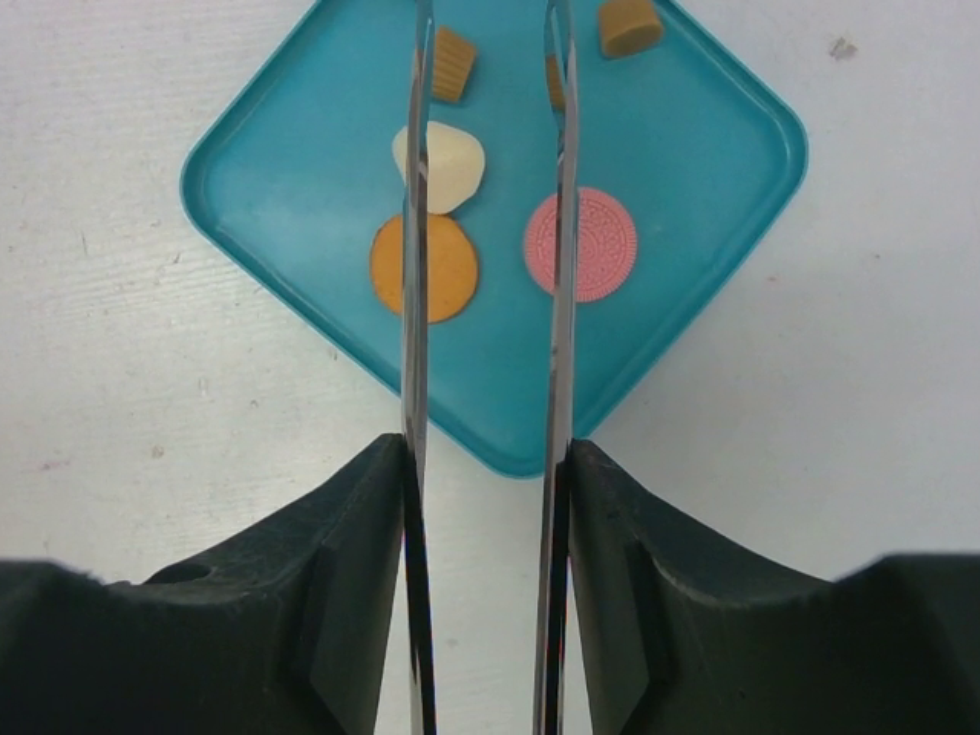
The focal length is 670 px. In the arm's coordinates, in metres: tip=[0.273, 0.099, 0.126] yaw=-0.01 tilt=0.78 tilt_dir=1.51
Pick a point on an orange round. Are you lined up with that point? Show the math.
Orange round: at (454, 259)
Spot straight below the gripper: (471, 383)
Offset right in the image ≈ -0.006 m
Offset up in the image ≈ 0.049 m
Image right, in the arm's axes = (cos(yaw), sin(yaw)) = (cos(-0.01), sin(-0.01)) = (1.000, -0.010)
Image up, in the arm's axes = (-sin(yaw), cos(yaw)) = (0.010, 1.000)
Move = offset right × image right + offset up × image up = -0.006 × (1.000, -0.010) + 0.049 × (0.010, 1.000) = (-0.006, 0.049) m
Target = tip + move = (0.273, 0.099) + (-0.006, 0.049) = (0.267, 0.148) m
Distance to move = √((-0.006)² + 0.049²) = 0.049 m
Lined up (within 0.02 m)? 0.049 ≥ 0.02, so no
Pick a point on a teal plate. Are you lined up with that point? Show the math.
Teal plate: at (692, 137)
Spot straight below the gripper: (471, 383)
Offset right in the image ≈ 0.090 m
Offset up in the image ≈ 0.099 m
Image right, in the arm's axes = (cos(yaw), sin(yaw)) = (cos(-0.01), sin(-0.01)) = (1.000, -0.010)
Image up, in the arm's axes = (-sin(yaw), cos(yaw)) = (0.010, 1.000)
Move = offset right × image right + offset up × image up = 0.090 × (1.000, -0.010) + 0.099 × (0.010, 1.000) = (0.091, 0.098) m
Target = tip + move = (0.273, 0.099) + (0.091, 0.098) = (0.364, 0.197) m
Distance to move = √(0.091² + 0.098²) = 0.134 m
Lined up (within 0.02 m)? 0.134 ≥ 0.02, so no
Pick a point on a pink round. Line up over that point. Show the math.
Pink round: at (607, 230)
Spot straight below the gripper: (471, 383)
Offset right in the image ≈ 0.053 m
Offset up in the image ≈ 0.061 m
Image right, in the arm's axes = (cos(yaw), sin(yaw)) = (cos(-0.01), sin(-0.01)) = (1.000, -0.010)
Image up, in the arm's axes = (-sin(yaw), cos(yaw)) = (0.010, 1.000)
Move = offset right × image right + offset up × image up = 0.053 × (1.000, -0.010) + 0.061 × (0.010, 1.000) = (0.054, 0.060) m
Target = tip + move = (0.273, 0.099) + (0.054, 0.060) = (0.327, 0.159) m
Distance to move = √(0.054² + 0.060²) = 0.081 m
Lined up already (within 0.02 m)? 0.081 ≥ 0.02, so no
